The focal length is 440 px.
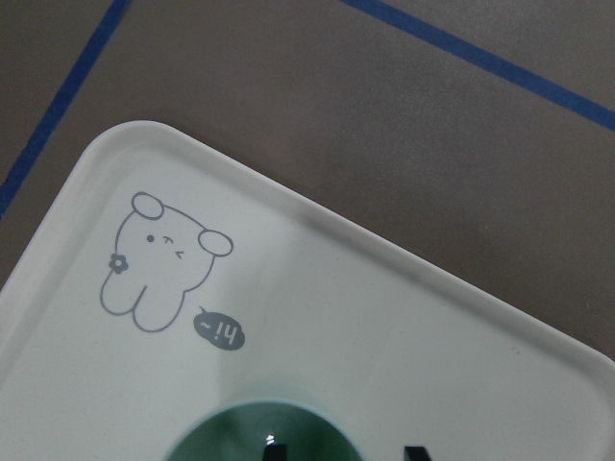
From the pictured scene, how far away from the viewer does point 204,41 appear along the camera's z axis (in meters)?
0.25

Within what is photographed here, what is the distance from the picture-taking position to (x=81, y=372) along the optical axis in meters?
0.23

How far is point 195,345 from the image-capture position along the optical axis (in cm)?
22.6

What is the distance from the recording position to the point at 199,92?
24.4 centimetres

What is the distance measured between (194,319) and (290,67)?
0.476 ft

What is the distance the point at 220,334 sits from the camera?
0.23 metres

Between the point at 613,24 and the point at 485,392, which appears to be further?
the point at 613,24

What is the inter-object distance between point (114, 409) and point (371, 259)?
5.93 inches

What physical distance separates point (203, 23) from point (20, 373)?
20.9 cm

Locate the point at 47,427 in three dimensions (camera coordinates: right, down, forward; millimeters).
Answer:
(-131, 100, 222)

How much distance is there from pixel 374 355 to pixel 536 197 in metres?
0.12

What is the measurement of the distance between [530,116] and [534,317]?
0.352 ft

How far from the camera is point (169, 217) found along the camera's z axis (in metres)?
0.23

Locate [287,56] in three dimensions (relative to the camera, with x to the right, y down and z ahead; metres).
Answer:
(-0.011, -0.096, 0.246)

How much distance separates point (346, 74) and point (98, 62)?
5.44 inches

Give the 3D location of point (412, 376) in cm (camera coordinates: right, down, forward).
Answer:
(5.3, 7.4, 22.3)

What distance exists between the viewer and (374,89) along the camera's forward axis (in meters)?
0.24

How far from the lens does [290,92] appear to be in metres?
0.24

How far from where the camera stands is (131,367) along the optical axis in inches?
8.88
